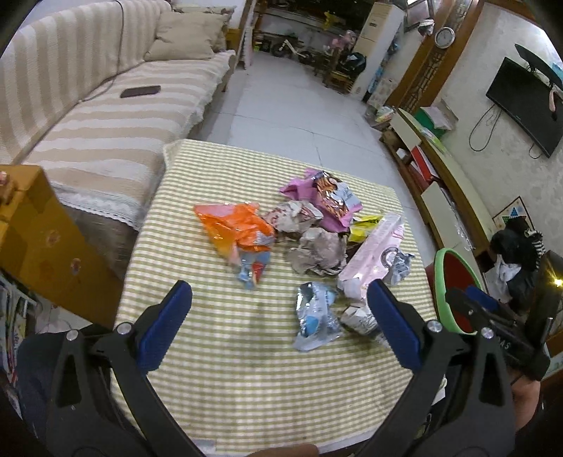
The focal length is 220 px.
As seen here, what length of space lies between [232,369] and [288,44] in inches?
181.68

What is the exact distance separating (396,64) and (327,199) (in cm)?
308.5

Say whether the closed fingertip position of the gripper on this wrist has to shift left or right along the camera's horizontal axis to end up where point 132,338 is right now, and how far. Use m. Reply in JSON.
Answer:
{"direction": "left", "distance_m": 0.056}

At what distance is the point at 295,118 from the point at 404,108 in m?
1.432

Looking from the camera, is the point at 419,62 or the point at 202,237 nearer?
the point at 202,237

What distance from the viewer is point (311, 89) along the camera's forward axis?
2319mm

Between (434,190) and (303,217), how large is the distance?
1410mm

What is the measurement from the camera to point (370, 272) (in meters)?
0.277

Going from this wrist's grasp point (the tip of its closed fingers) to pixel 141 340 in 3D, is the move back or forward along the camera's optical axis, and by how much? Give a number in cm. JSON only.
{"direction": "back", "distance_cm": 7.1}

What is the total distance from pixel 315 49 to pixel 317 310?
478.8 cm

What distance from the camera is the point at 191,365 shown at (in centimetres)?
19.1

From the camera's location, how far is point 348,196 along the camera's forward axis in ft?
1.175

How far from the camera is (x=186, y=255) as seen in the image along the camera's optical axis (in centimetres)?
27.2

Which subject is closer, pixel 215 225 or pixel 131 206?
pixel 215 225

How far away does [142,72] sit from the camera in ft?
2.452

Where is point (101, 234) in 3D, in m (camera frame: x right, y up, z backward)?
(-0.332, -0.026, -0.299)

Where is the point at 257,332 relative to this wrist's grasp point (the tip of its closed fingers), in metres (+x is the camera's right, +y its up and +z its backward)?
(-0.029, -0.103, -0.112)

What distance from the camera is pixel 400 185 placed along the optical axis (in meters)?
1.517

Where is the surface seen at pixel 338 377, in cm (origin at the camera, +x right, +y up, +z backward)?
(7.8, -21.1, -22.8)

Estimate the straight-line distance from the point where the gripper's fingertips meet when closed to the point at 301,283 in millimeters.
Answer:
183

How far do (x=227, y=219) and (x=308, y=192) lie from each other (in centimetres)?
13.3

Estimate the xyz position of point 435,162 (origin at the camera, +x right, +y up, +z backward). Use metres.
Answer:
(1.120, 0.417, -1.228)

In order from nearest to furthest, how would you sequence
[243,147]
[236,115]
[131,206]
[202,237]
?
[202,237]
[131,206]
[243,147]
[236,115]

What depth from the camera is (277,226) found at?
300mm

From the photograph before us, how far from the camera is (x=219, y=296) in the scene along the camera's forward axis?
0.255m

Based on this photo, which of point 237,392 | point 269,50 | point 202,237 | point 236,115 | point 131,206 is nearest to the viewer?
point 237,392
